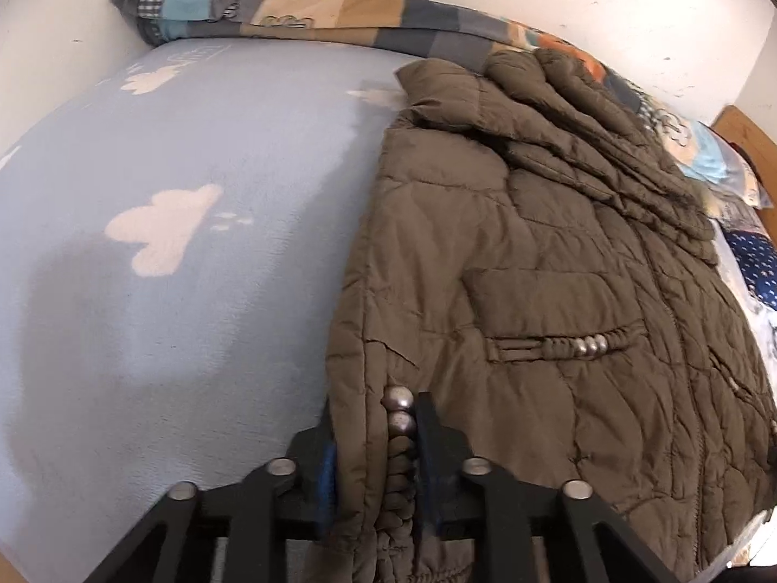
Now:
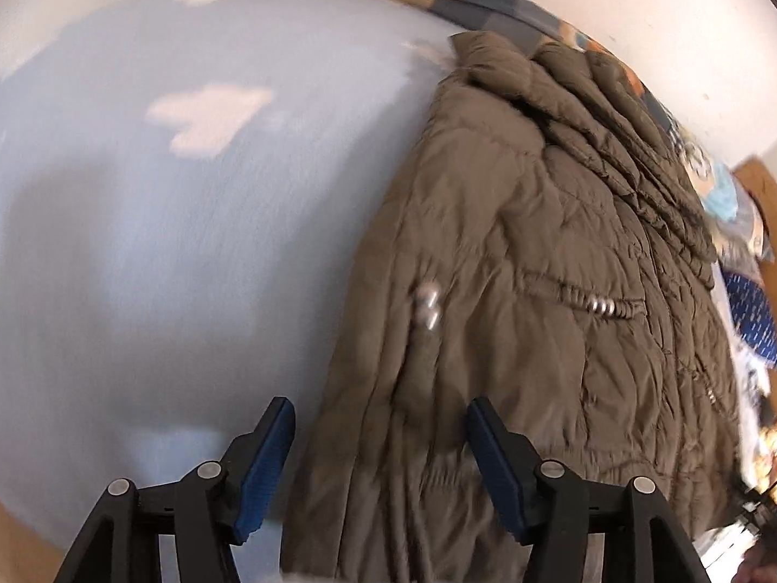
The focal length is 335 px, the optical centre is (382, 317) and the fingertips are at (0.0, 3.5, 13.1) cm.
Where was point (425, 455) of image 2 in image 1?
[410, 560]
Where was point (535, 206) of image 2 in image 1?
[502, 252]
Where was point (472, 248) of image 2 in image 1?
[436, 325]
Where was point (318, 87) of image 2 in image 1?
[264, 166]
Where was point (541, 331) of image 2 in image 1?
[519, 401]
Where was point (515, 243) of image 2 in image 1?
[482, 306]
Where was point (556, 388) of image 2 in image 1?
[541, 459]
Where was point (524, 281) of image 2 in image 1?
[496, 349]
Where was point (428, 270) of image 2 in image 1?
[397, 363]
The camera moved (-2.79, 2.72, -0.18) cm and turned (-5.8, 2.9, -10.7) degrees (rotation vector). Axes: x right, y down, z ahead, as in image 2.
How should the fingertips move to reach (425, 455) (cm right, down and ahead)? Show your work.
Same point in image 1: (410, 560)
Lens distortion: large, but it has little effect on this depth
With the camera's turn undone = (410, 560) rotated by (5.8, -2.9, 10.7) degrees = (352, 511)
Parallax in x = 352 - 425 = -73 px
Pixels from centre = 352 - 382 = -30 px
Depth = (focal length × move right - pixels from centre × move ahead) / parallax = (335 × (-2.79) - (-30) × (-0.18)) / (-73) = (-934.65 - 5.4) / (-73) = -940.05 / (-73) = 12.9 cm
Right of the camera ≈ 1.8 cm
Down from the camera ≈ 5.7 cm
Offset = (right, down, depth) - fingertips = (1.8, 5.7, 12.9) - (0.0, 3.5, 13.1) = (1.8, 2.2, -0.2) cm
Would the fingertips close on that exact spot? no
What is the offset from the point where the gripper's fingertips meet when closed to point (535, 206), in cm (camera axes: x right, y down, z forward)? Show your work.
Same point in image 1: (502, 252)
Lens distortion: too large to triangulate
Depth by eye ≈ 18.6 cm
Right of the camera ≈ 9.6 cm
Down from the camera ≈ -7.0 cm
Offset = (right, down, depth) - fingertips = (9.6, -7.0, 18.6) - (0.0, 3.5, 13.1) = (9.6, -10.5, 5.5) cm
Would the fingertips close on that exact spot? no
